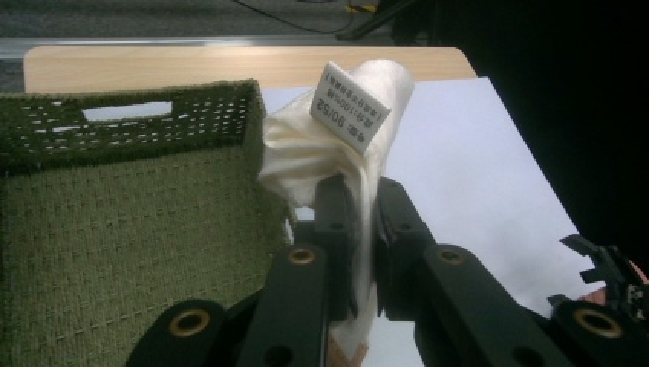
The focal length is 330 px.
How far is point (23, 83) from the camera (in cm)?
101.1
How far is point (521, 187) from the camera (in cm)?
61.5
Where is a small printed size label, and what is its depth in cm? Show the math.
Location: (345, 107)
Endpoints: (318, 85), (376, 130)
Size in the image = √((376 − 318)² + (130 − 85)²) = 73 px
Physical size ≈ 2.1 cm
Depth = focal length × physical size ÷ size in the image = 330 × 2.1 ÷ 73 = 9.5 cm
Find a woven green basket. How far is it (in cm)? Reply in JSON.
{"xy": [143, 219], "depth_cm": 36.6}
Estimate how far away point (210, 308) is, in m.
0.06
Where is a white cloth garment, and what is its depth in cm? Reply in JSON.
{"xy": [306, 155], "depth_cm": 10.6}
